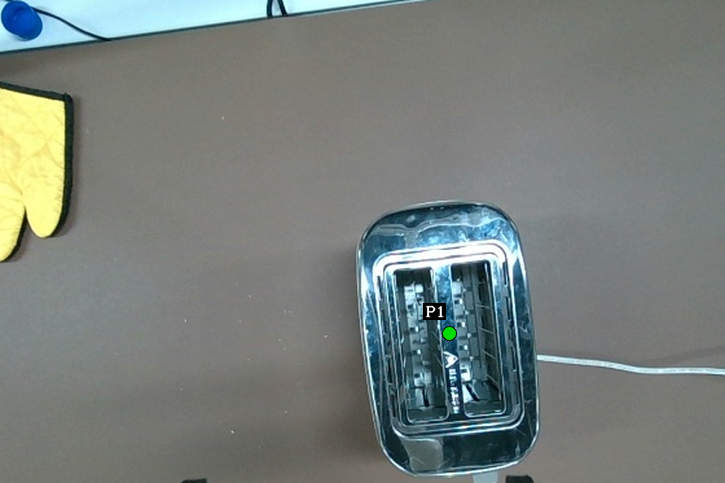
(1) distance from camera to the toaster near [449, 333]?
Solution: 45.2 cm
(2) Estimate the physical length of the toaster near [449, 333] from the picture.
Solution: 24.5 cm
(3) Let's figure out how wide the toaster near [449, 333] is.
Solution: 15.6 cm
